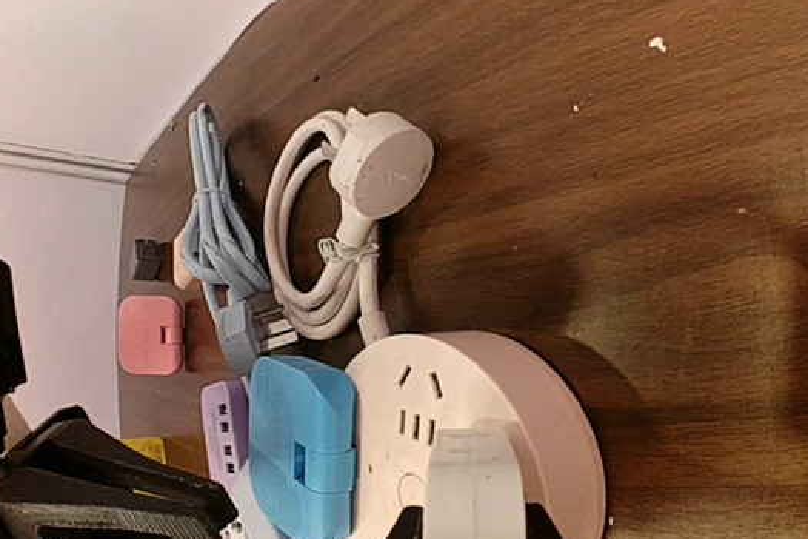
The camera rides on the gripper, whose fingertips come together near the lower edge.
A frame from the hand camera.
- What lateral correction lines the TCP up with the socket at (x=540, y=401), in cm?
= 1.8 to the right
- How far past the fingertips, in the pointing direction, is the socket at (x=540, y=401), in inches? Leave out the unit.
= 1.6
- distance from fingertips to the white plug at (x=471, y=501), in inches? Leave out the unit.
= 0.6
